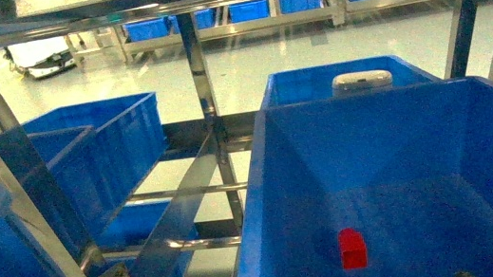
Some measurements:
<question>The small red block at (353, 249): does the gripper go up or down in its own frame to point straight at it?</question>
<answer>Down.</answer>
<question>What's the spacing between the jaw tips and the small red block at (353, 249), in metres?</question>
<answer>Roughly 0.422 m.</answer>
